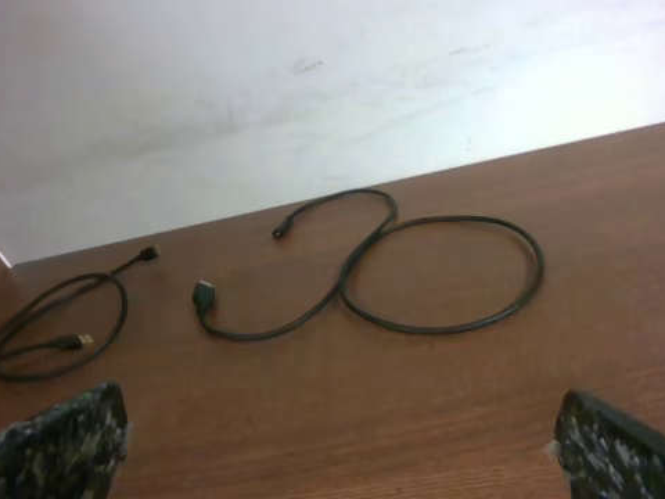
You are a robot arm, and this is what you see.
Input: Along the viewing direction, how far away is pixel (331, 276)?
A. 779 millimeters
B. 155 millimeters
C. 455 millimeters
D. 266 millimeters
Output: C.
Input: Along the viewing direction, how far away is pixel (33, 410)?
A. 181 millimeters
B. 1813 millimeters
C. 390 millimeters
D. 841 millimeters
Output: C.
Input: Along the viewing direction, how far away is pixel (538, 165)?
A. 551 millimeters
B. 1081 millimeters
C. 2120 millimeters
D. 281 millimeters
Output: A.
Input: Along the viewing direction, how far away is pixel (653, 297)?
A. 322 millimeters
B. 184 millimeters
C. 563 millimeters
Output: A.
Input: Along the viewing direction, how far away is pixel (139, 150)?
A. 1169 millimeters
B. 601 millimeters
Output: B.
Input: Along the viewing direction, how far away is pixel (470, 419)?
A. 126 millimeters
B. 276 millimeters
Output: B.
